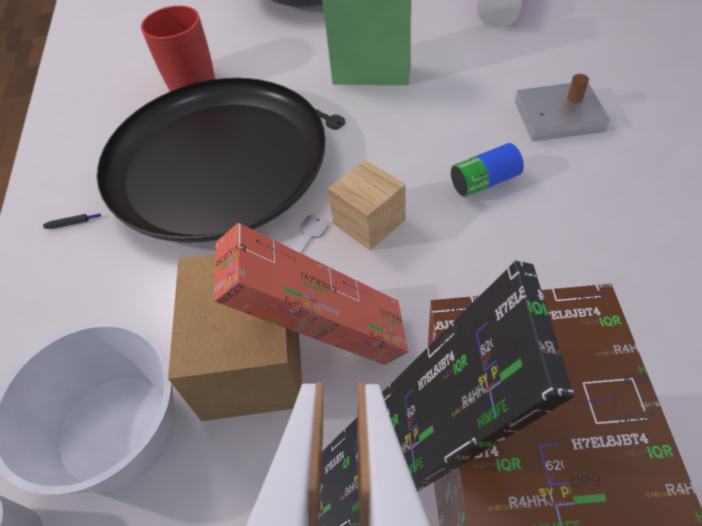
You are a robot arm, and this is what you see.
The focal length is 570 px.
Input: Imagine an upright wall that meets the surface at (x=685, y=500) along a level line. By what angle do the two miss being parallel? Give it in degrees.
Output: 90 degrees
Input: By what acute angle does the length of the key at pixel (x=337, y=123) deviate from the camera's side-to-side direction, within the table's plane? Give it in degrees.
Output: 43 degrees
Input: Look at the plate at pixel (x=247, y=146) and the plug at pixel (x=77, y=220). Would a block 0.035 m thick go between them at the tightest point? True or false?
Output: false
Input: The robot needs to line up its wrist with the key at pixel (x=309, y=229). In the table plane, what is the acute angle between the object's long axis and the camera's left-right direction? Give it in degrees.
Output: 63 degrees
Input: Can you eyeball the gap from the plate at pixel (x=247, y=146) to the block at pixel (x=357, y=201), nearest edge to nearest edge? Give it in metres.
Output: 0.033 m
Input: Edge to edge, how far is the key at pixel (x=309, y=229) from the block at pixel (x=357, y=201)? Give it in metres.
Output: 0.004 m
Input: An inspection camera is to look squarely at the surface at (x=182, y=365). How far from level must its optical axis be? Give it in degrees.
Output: 90 degrees
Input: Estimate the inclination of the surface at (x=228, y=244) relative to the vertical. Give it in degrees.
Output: 49 degrees
